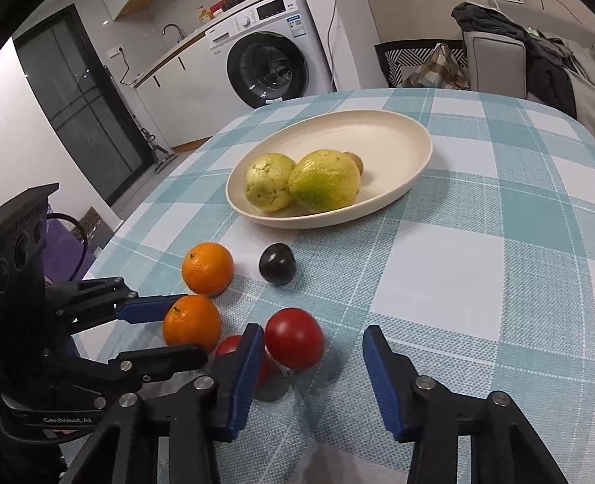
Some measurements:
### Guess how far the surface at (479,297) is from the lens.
Depth: 12.1 centimeters.

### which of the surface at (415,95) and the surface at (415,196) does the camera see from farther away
The surface at (415,95) is deeper.

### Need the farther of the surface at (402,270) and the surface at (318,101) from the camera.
My answer is the surface at (318,101).

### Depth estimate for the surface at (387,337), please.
About 12.7 centimeters from the camera.

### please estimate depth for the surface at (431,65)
103.8 centimeters or so.

